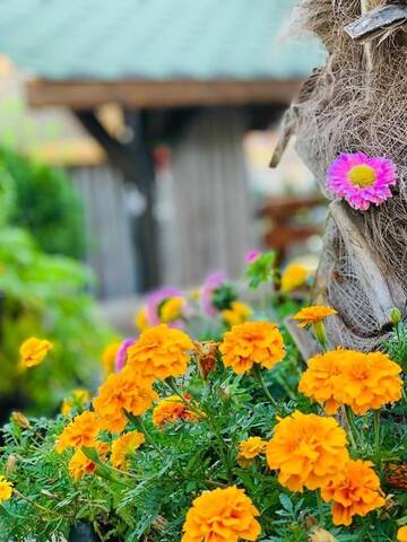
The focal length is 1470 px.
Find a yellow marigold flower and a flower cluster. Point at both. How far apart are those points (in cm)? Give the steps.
Yellow marigold flower: at (306, 451), depth ≈ 95.5 cm
Flower cluster: at (352, 381), depth ≈ 100.7 cm
Difference in the image plane ≈ 5.4 cm
Depth difference = 100.7 - 95.5 = 5.2 cm
Distance = √(difference in the image plane² + depth difference²) = √(5.4² + 5.2²) = 7.5 cm
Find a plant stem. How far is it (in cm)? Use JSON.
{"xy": [377, 435], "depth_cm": 105.8}
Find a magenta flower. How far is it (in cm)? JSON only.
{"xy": [361, 180], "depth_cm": 117.4}
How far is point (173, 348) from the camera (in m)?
1.069
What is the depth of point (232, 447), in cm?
109.5
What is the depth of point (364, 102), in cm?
123.2
